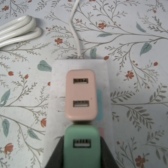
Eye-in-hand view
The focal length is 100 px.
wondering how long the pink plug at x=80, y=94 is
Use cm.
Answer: 4.0 centimeters end to end.
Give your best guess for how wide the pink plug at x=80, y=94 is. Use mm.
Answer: I'd say 25 millimeters.
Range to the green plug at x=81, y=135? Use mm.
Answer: The camera is 73 millimeters from the green plug at x=81, y=135.
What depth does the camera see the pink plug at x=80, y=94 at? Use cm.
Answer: 8.2 centimeters from the camera.
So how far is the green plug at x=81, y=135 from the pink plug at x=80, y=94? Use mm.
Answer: About 28 millimeters apart.
